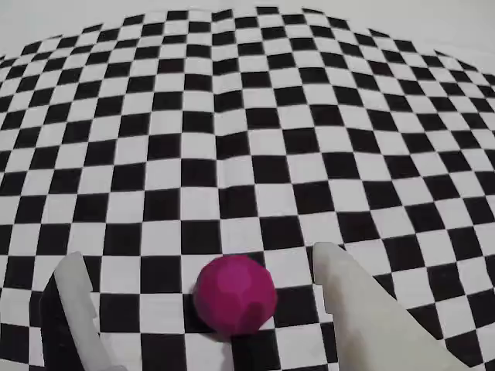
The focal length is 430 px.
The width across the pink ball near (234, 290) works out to 3 centimeters.
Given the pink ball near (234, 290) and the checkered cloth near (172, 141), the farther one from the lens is the checkered cloth.
